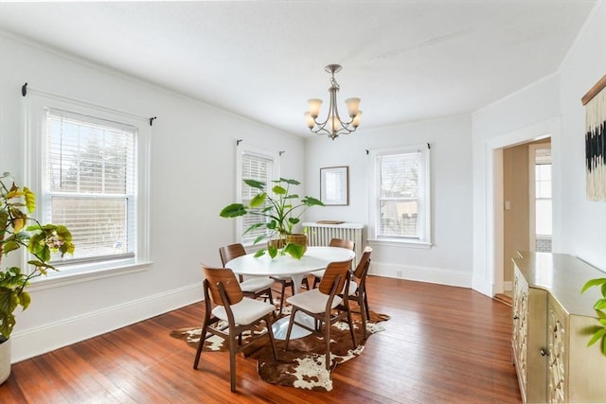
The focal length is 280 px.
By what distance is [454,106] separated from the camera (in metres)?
3.93

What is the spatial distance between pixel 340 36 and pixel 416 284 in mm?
3742

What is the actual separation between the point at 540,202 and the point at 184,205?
5.67 m

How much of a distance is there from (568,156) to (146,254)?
424 cm

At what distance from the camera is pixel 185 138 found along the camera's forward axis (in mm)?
3576

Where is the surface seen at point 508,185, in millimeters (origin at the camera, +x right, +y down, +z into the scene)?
(2900, -227, 4008)

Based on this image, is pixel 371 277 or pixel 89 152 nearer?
pixel 89 152

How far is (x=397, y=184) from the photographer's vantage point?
489 centimetres

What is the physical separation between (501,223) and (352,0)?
3.49m

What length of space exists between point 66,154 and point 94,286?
4.10 feet

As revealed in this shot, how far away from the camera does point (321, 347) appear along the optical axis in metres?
2.50

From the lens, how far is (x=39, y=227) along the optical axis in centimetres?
200

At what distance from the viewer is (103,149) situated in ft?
9.31

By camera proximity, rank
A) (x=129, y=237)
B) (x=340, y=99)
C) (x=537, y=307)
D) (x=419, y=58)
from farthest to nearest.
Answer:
(x=340, y=99), (x=129, y=237), (x=419, y=58), (x=537, y=307)

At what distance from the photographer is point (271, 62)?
2674 mm

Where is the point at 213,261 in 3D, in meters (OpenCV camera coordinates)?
(-1.23, 0.82, 3.92)

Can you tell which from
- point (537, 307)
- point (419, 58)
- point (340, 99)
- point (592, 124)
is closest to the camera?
point (537, 307)

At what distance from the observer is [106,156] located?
9.38 feet

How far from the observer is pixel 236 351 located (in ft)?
6.59

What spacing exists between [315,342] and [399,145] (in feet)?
11.6

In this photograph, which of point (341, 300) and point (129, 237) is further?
point (129, 237)

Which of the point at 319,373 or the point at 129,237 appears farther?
the point at 129,237

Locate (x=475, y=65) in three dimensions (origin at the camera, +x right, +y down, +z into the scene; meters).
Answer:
(1.66, -1.31, 2.73)
